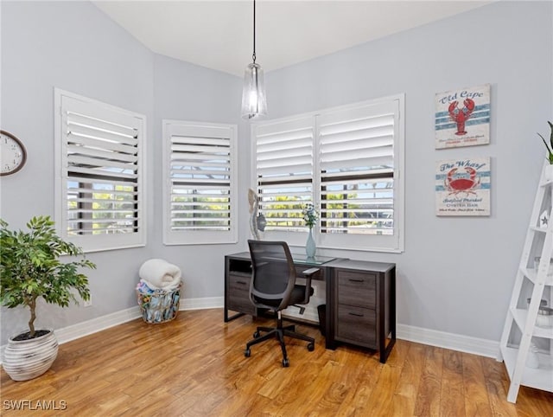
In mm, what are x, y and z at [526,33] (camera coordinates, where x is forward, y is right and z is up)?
(2455, 2047, 1432)

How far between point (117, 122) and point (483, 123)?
142 inches

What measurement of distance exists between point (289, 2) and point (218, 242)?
107 inches

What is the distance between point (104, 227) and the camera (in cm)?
319

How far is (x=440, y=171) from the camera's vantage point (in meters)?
2.77

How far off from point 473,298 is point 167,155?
3.58m

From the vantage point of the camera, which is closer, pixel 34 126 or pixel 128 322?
pixel 34 126

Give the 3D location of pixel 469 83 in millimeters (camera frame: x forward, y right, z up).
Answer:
(2660, 1712, 1107)

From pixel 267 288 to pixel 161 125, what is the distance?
7.94 feet

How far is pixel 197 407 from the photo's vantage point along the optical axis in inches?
75.9

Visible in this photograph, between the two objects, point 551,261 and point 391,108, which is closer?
point 551,261

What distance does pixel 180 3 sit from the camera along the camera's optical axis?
2824mm

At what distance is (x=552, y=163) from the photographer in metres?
2.15

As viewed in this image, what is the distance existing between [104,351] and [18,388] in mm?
627

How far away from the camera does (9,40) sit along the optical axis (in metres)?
2.48

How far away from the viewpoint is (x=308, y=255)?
3232 mm

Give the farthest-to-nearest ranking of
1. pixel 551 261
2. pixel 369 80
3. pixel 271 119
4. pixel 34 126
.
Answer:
pixel 271 119 → pixel 369 80 → pixel 34 126 → pixel 551 261

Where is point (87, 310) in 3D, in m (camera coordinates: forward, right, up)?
(3.05, -1.92, -1.03)

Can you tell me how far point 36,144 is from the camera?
8.73 feet

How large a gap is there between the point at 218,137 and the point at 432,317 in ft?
10.3

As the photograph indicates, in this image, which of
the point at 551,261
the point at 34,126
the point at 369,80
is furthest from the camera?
the point at 369,80

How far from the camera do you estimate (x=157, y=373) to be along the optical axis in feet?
7.67

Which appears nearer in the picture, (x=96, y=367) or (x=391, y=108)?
(x=96, y=367)
